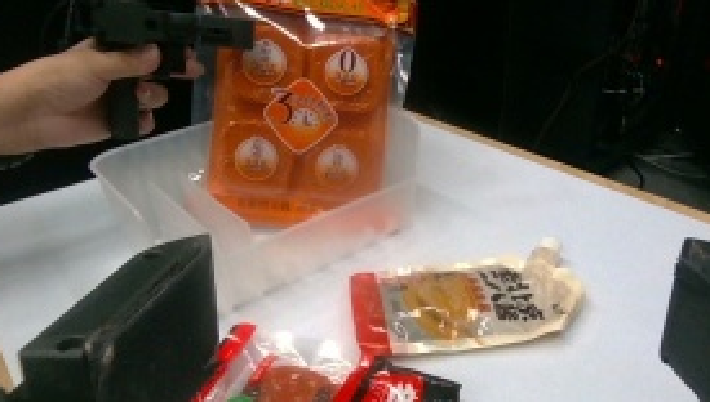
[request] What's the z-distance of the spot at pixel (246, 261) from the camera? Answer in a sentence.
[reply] The spot at pixel (246, 261) is at a depth of 38.9 centimetres.
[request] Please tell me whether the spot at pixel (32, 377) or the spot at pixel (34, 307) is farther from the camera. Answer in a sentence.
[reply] Comparing how far the spot at pixel (32, 377) and the spot at pixel (34, 307) are from the camera, the farther is the spot at pixel (34, 307).
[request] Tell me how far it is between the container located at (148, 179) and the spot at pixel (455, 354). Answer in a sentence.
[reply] Between the container located at (148, 179) and the spot at pixel (455, 354), the distance is 28.9 centimetres.
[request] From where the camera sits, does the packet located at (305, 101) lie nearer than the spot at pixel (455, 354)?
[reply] No
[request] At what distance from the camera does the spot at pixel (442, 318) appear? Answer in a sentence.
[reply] The image puts the spot at pixel (442, 318) at a depth of 36.1 centimetres.
